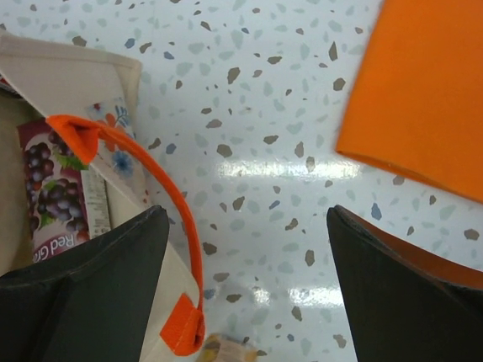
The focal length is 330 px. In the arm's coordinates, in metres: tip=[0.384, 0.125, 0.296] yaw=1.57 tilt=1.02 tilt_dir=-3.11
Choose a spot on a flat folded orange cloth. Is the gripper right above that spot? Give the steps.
Flat folded orange cloth: at (432, 84)
Where the gripper would land: (258, 219)
Offset right in the image ≈ 0.216 m
Offset up in the image ≈ 0.163 m
Image right, in the arm's axes = (cos(yaw), sin(yaw)) = (cos(1.57), sin(1.57)) = (0.001, 1.000)
Image up, in the arm's axes = (-sin(yaw), cos(yaw)) = (-1.000, 0.001)
Move = offset right · image right + offset up · image up = 0.216 · (0.001, 1.000) + 0.163 · (-1.000, 0.001) = (-0.163, 0.216) m
Target = tip + move = (0.384, 0.125) + (-0.163, 0.216) = (0.221, 0.341) m
Distance to move = √((-0.163)² + 0.216²) = 0.271 m
Lined up (within 0.02 m)? 0.271 ≥ 0.02, so no
